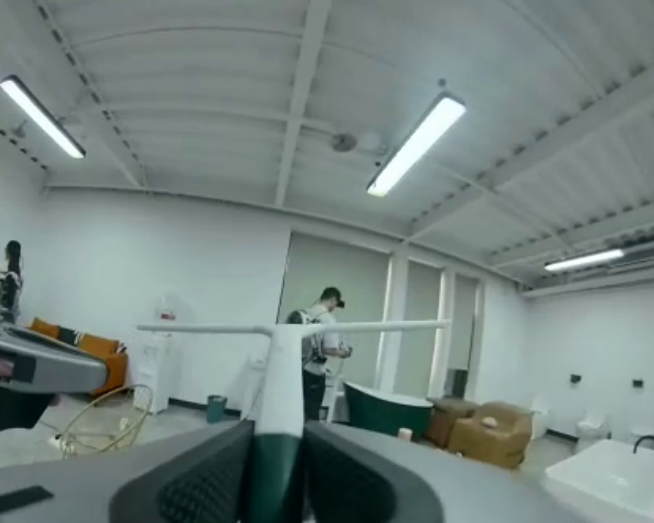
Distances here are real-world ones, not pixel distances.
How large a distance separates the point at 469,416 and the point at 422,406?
67.2 cm

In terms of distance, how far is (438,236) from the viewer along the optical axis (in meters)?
3.485

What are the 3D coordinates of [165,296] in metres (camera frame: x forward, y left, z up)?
(2.178, 1.758, -0.332)

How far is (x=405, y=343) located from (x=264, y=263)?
228.1 cm

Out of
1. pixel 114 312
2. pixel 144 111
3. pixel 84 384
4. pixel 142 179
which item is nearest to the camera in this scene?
pixel 84 384

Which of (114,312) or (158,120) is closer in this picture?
(158,120)

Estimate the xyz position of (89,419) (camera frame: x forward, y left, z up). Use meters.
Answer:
(1.125, 2.068, -1.327)

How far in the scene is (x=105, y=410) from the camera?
1.381 metres

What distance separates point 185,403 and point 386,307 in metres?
2.963

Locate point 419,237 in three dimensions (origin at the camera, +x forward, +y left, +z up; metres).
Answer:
(3.411, -1.325, 0.357)

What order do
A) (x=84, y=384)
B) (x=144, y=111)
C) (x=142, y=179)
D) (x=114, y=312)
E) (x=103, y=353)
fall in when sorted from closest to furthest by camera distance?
(x=84, y=384)
(x=144, y=111)
(x=103, y=353)
(x=114, y=312)
(x=142, y=179)

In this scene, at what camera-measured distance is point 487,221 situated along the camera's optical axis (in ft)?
9.480

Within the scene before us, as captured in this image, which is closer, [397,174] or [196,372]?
[397,174]

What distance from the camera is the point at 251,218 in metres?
3.040

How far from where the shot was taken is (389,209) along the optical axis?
10.242ft

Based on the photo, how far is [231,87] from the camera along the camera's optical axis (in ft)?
5.170

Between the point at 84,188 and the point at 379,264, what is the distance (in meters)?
4.635

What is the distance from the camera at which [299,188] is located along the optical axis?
2916 mm

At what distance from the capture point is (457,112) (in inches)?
51.47

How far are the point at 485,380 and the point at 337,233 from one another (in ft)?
11.220

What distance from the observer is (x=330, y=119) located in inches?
74.31

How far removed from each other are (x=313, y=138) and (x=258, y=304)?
1.916 meters

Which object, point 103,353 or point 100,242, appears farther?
point 100,242
